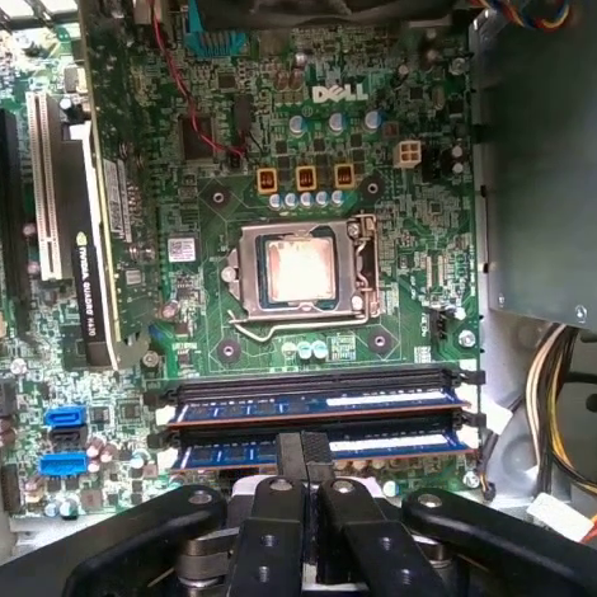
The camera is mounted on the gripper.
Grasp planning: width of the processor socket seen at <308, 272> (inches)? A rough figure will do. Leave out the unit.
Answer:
2
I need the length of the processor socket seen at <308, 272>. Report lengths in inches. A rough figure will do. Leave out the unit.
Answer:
3
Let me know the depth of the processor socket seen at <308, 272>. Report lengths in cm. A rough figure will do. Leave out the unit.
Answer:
24
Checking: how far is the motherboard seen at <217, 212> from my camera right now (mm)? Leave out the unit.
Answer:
245
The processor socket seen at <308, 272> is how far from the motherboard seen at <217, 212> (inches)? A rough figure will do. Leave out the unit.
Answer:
2
